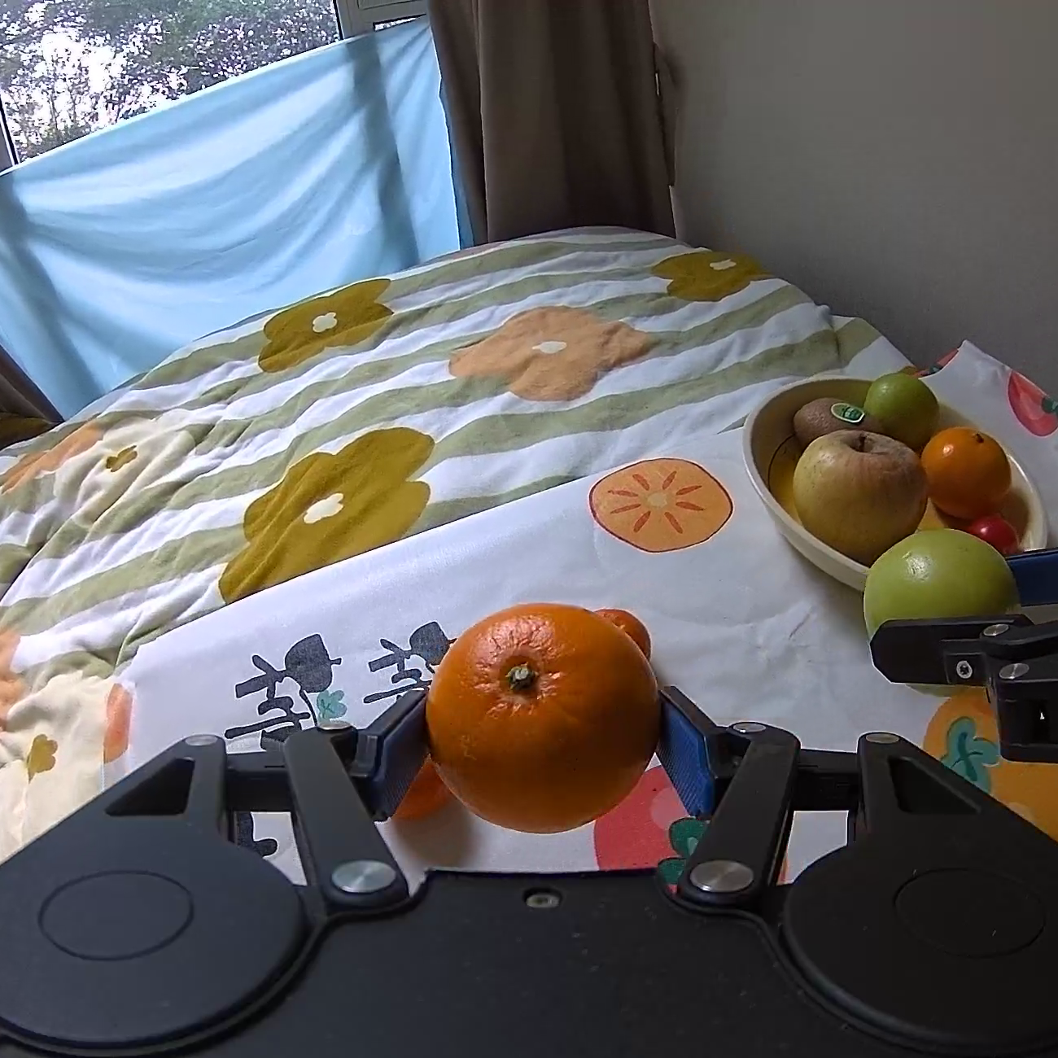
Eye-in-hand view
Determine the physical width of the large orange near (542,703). I'd put it at 0.052 m.
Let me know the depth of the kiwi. Somewhere near 0.338 m.
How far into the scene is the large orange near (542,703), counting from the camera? I'd estimate 0.124 m.
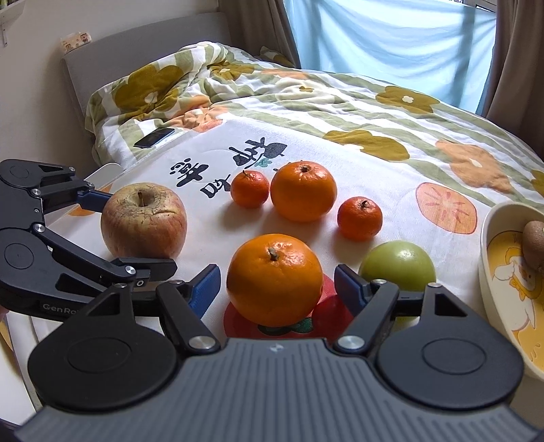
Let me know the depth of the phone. Somewhere near 0.761 m.
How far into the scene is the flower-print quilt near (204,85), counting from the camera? I'd estimate 0.968 m.
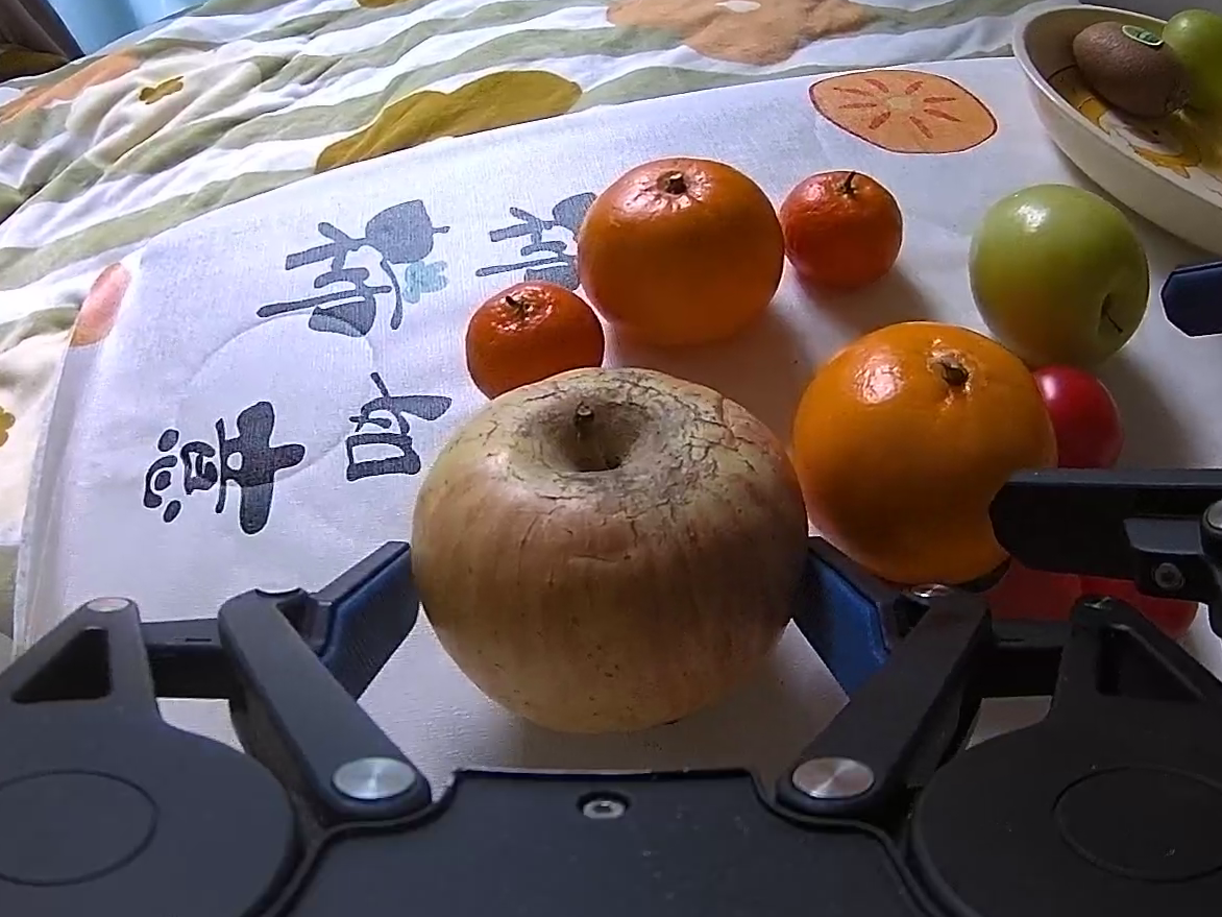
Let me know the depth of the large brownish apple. Somewhere near 0.113 m.
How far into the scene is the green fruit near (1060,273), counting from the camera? I'd estimate 0.180 m.
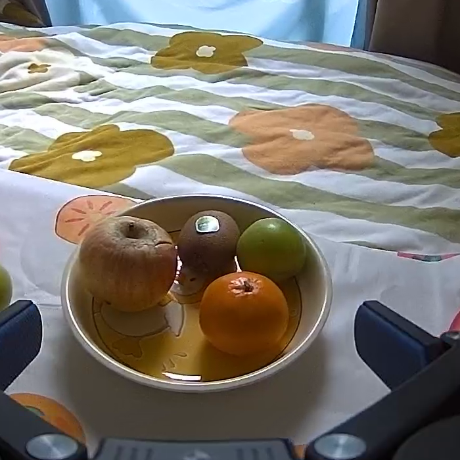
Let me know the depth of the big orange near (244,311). Somewhere near 0.311 m.
